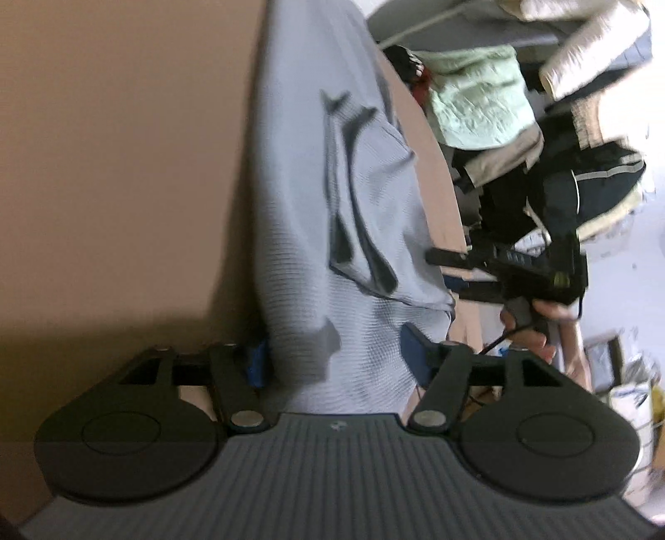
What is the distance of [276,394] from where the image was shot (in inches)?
5.26

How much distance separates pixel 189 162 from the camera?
0.128 meters

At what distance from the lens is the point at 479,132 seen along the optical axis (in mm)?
1034

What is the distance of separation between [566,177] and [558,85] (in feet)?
2.021

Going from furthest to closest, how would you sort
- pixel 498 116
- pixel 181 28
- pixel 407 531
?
pixel 498 116 > pixel 181 28 > pixel 407 531

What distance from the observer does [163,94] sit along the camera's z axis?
12.0cm

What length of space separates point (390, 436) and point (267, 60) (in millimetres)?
236

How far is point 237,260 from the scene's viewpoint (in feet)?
0.463

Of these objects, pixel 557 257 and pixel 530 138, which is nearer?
pixel 557 257

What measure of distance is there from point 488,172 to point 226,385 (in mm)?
1399

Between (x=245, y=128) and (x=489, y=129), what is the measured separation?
1.158 m

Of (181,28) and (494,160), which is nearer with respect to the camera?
(181,28)

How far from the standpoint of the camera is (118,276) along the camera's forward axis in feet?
0.299

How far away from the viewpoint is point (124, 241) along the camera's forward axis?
0.095 metres

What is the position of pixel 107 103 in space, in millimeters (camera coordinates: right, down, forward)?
(-98, -72, 93)

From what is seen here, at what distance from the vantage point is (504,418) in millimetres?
58

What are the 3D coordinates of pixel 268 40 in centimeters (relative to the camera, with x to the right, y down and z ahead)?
(-5.4, -18.5, 19.7)

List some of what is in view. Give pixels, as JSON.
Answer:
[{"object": "grey waffle-knit garment", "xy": [290, 199]}]
